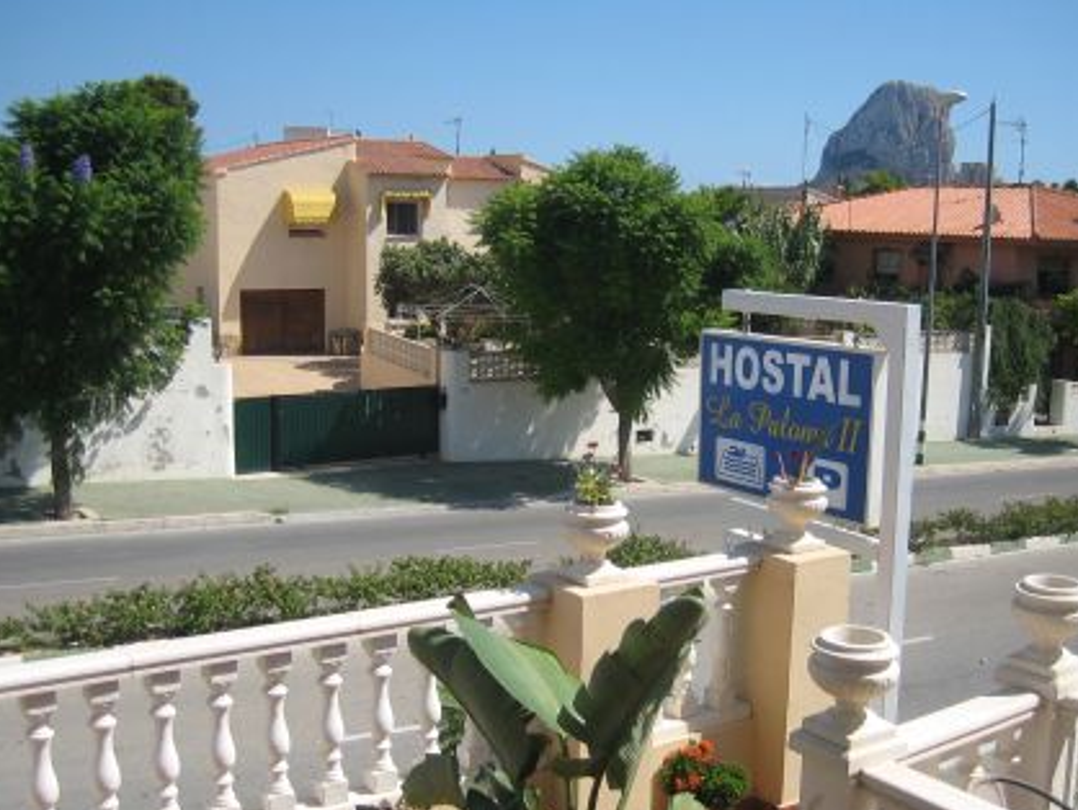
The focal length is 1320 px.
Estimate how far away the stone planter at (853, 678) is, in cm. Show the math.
Edge pixels: (848, 623), (848, 733)
Actual span ≈ 34.8 cm
Span in pixels = 733 - 623 = 110 px
Distance = focal length × actual span / span in pixels = 1320 × 34.8 / 110 = 417.6 cm
